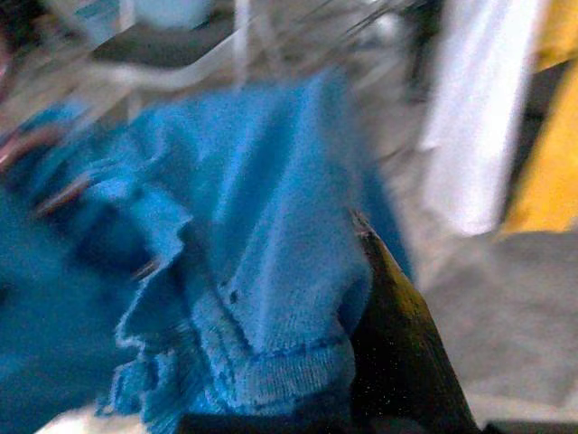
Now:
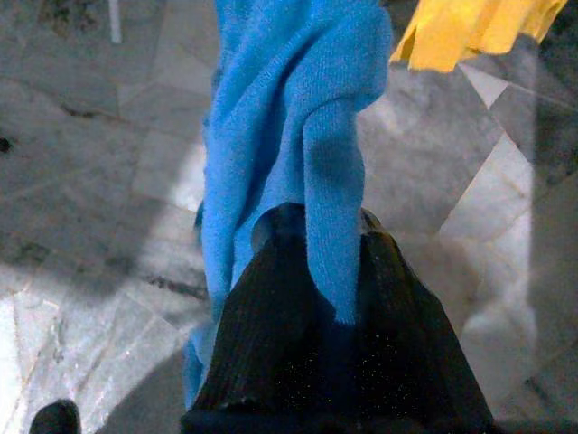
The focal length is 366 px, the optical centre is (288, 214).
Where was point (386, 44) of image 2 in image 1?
moved
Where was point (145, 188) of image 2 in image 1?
hidden
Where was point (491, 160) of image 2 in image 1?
out of view
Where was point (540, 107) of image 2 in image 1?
out of view
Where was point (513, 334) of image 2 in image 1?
out of view
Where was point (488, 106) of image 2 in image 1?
out of view
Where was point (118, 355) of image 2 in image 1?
out of view
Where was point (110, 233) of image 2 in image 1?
hidden
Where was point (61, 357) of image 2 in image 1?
out of view
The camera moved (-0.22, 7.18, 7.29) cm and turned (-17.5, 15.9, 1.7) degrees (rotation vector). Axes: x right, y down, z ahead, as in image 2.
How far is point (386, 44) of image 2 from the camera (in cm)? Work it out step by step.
In image 1: it moved, so can't triangulate
Depth ≈ 8.3 cm
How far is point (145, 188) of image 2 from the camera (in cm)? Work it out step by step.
In image 1: hidden, so can't triangulate
Depth ≈ 74.8 cm
